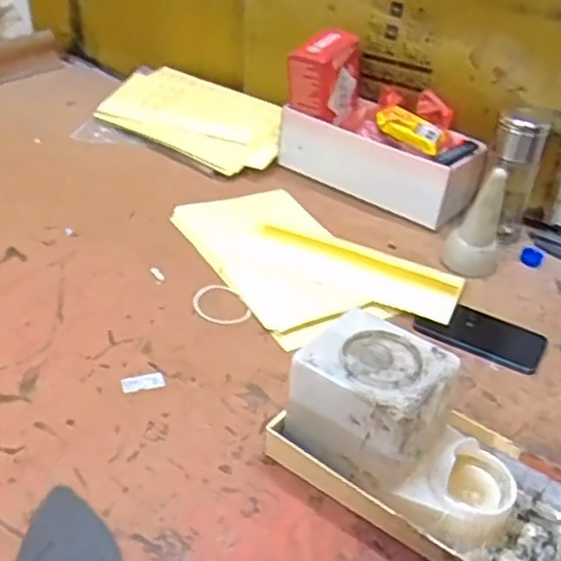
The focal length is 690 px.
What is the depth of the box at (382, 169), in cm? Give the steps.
Edges: (278, 154), (476, 190)
Actual span parallel to the image plane ≈ 29.8 cm
Span in the image = √((476 - 278)² + (190 - 154)²) = 201 px
Distance from the camera = focal length · actual span / span in the image = 690 · 29.8 / 201 = 102.3 cm
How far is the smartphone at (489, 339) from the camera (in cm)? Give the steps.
Edges: (415, 317), (539, 364)
Actual span parallel to the image plane ≈ 15.4 cm
Span in the image = √((539 - 415)² + (364 - 317)²) = 133 px
Distance from the camera = focal length · actual span / span in the image = 690 · 15.4 / 133 = 79.9 cm
